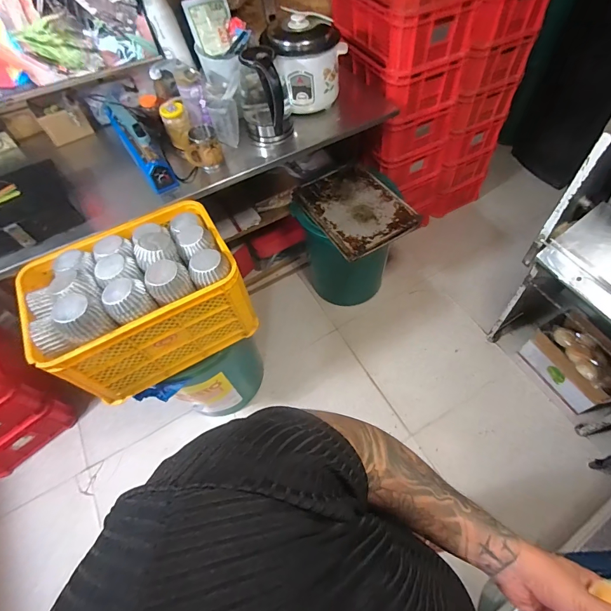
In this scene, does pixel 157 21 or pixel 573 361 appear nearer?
pixel 157 21

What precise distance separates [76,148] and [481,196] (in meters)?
1.910

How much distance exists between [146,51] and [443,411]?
1.630m

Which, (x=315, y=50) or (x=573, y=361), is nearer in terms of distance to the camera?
(x=315, y=50)

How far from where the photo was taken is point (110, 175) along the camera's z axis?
4.481ft

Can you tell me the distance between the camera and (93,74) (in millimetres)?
1122

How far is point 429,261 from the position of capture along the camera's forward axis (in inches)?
70.76

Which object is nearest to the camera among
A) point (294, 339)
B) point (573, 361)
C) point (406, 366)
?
point (573, 361)

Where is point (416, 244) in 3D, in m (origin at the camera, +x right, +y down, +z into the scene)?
(0.603, -0.328, 1.883)

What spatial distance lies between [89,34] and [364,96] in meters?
0.900

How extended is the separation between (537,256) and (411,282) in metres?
0.768

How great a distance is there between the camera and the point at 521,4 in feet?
3.834

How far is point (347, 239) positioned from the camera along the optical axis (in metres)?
1.312

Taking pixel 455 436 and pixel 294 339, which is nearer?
pixel 455 436

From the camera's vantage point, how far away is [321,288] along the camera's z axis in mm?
1768

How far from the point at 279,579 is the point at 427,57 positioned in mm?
1449

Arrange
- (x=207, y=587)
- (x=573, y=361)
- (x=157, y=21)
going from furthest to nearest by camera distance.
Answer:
(x=573, y=361), (x=157, y=21), (x=207, y=587)

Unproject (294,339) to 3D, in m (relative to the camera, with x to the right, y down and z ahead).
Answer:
(-0.043, 0.161, 1.718)

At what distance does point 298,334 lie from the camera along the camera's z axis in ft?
5.666

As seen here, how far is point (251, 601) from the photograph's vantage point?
150mm

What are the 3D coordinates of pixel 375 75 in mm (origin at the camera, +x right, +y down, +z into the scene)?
(263, -840, 1296)

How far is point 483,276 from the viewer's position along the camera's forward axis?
1668mm

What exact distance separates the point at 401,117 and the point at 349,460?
1.370 meters
